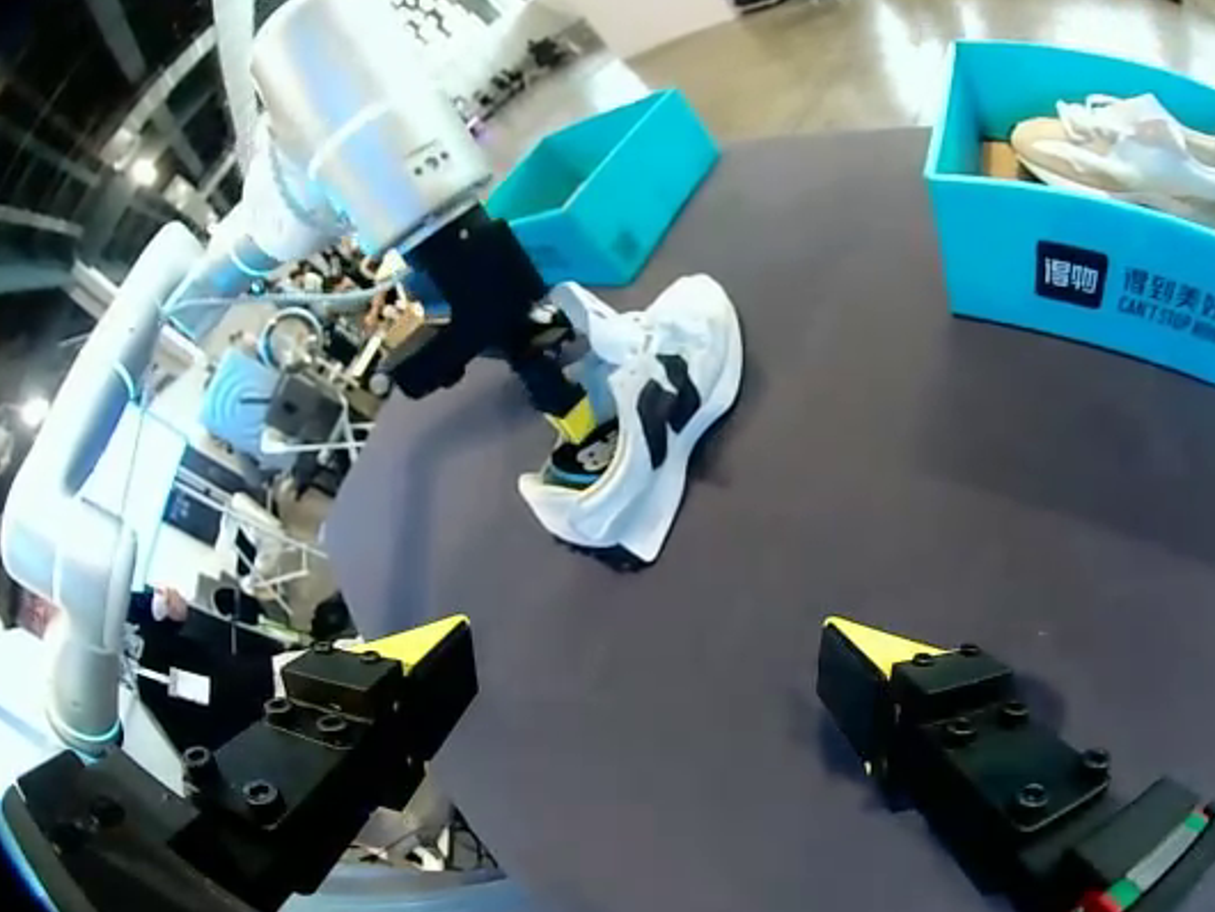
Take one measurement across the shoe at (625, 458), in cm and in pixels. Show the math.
Physical span ≈ 21.1 cm
Edge pixels: (610, 550), (651, 306)
Span in the image = √((651 - 610)² + (550 - 306)²) = 247 px
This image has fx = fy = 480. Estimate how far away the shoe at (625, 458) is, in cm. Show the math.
Distance = focal length · physical span / span in the image = 480 · 21.1 / 247 = 41.0 cm
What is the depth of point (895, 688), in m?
0.073
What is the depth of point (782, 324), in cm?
44.2
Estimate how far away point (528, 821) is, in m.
0.340
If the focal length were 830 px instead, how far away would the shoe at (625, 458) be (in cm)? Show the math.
Distance = focal length · physical span / span in the image = 830 · 21.1 / 247 = 70.9 cm
